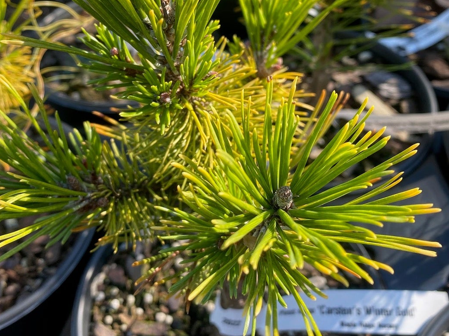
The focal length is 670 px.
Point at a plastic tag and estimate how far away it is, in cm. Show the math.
Location: (345, 313)
Edges: (210, 320), (445, 304)
Size in pixels = √((445 − 210)² + (320 − 304)²) = 236 px
Actual size ≈ 10.2 cm
Distance from the camera = focal length × actual size ÷ size in pixels = 670 × 10.2 ÷ 236 = 29.0 cm
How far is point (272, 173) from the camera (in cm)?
19.6
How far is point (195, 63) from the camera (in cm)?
20.6
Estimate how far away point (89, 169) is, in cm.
24.0
